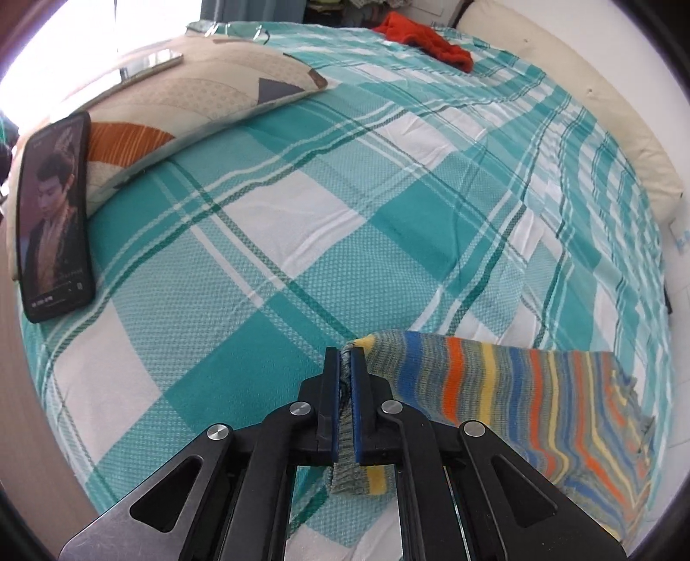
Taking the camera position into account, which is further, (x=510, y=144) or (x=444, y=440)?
(x=510, y=144)

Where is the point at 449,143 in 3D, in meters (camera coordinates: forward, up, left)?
(0.245, 0.157, -0.119)

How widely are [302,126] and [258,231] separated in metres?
0.137

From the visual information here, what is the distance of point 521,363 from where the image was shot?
0.513 ft

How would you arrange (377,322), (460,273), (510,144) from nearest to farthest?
1. (377,322)
2. (460,273)
3. (510,144)

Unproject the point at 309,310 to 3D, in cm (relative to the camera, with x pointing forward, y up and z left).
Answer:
(14.7, -1.3, 1.7)

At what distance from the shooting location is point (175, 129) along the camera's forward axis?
15.6 cm

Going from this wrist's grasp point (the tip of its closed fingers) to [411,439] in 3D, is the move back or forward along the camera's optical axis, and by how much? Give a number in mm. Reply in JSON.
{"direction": "back", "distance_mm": 72}

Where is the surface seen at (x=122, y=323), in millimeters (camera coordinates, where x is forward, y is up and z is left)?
(115, -22, 128)

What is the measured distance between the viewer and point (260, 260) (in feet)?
0.506

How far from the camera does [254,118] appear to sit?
221mm

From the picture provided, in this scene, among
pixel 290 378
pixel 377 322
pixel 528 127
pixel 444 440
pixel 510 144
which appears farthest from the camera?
pixel 528 127

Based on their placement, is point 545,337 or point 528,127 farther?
point 528,127

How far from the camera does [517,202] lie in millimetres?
228

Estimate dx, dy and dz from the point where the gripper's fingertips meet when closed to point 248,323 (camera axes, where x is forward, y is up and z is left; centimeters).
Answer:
(0.5, 1.5, 4.9)

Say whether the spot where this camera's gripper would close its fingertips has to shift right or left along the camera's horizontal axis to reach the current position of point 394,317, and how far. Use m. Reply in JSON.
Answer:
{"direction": "right", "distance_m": 0.032}

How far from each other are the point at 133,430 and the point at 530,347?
271 mm

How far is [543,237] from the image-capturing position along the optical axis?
0.222 metres

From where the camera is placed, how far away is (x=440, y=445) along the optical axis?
0.197ft

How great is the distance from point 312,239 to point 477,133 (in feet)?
1.118

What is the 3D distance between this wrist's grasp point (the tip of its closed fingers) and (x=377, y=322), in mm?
34

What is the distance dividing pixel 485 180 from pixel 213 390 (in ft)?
0.957

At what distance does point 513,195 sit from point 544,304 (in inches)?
4.73

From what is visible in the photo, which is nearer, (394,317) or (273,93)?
(394,317)

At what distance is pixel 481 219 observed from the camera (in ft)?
0.691

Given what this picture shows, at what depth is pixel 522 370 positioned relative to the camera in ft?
0.507

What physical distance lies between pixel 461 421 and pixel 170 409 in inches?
6.36
